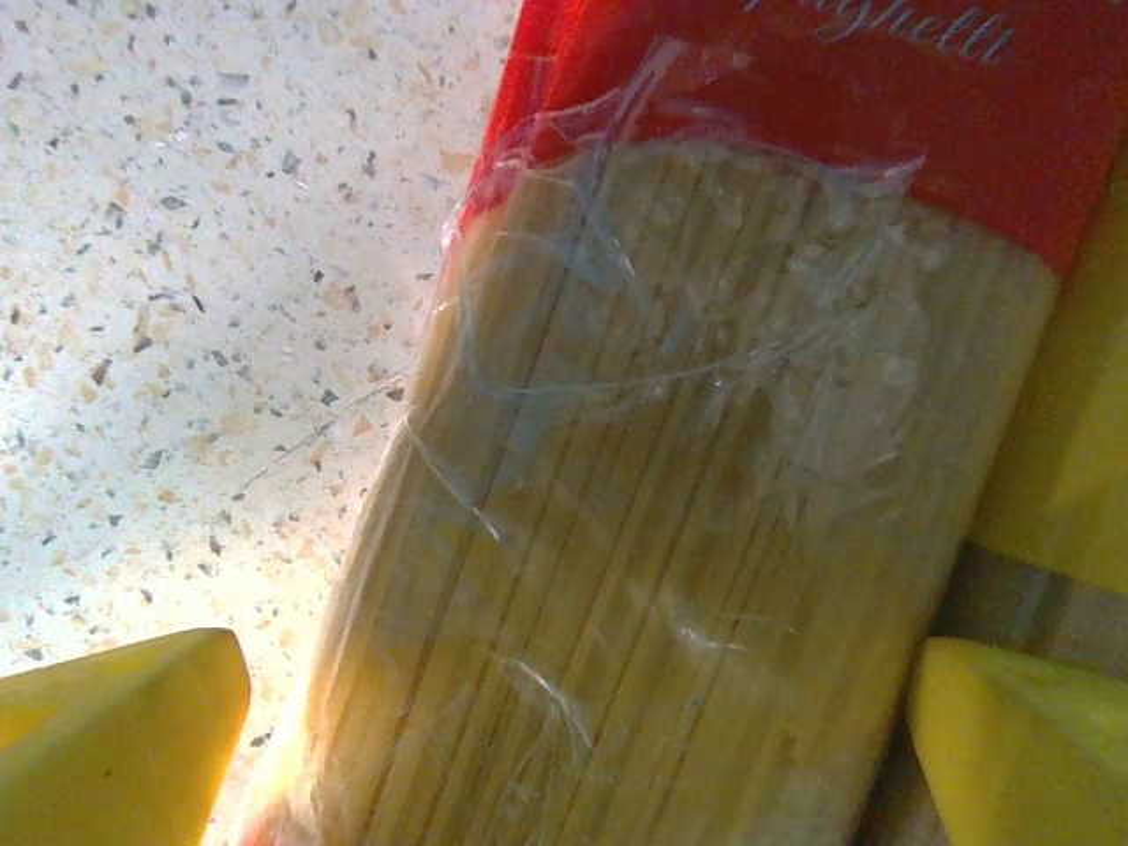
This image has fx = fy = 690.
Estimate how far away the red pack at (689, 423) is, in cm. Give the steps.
Real size ≈ 7.4 cm
Opposite edges: (431, 334), (969, 521)
Size in pixels = √((969 − 431)² + (521 − 334)²) = 570 px
Distance from the camera = focal length × real size ÷ size in pixels = 690 × 7.4 ÷ 570 = 9.0 cm
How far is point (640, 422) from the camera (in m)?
0.082
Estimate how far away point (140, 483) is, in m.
0.116
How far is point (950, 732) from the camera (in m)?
0.082
